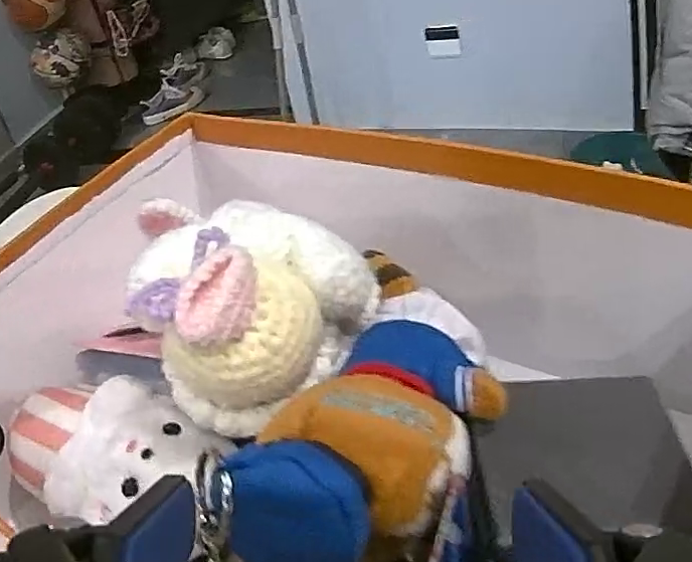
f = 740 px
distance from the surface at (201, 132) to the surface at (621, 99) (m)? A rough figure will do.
1.60m
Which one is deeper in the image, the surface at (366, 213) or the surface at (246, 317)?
The surface at (366, 213)
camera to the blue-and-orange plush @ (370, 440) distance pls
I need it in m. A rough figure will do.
0.20m
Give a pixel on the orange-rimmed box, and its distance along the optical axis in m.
(471, 156), 0.29m
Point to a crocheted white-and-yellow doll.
(249, 320)
